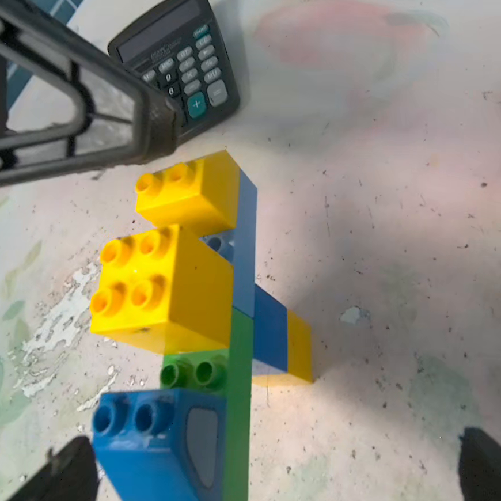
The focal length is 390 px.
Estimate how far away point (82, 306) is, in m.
0.335
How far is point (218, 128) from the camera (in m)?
0.358
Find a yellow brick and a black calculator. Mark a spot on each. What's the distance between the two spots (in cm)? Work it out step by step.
Yellow brick: pixel (159, 306), depth ≈ 12.0 cm
Black calculator: pixel (171, 47), depth ≈ 39.6 cm
Offset in the image plane ≈ 20.4 cm
Depth offset = 39.6 - 12.0 = 27.6 cm
Straight-line distance = √(offset in the image plane² + depth offset²) = √(20.4² + 27.6²) = 34.3 cm
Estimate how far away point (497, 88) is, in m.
0.257
